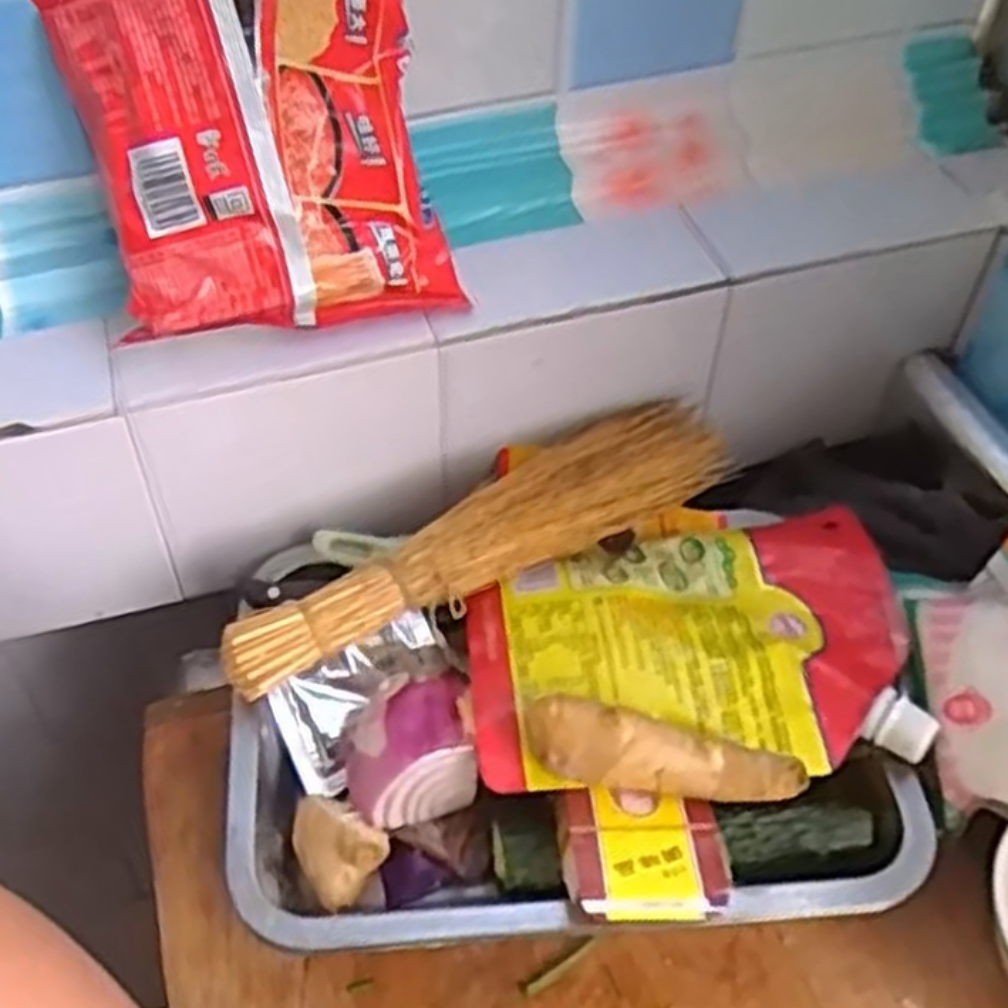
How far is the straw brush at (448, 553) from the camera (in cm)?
52.8
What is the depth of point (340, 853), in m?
0.466
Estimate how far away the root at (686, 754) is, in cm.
44.6
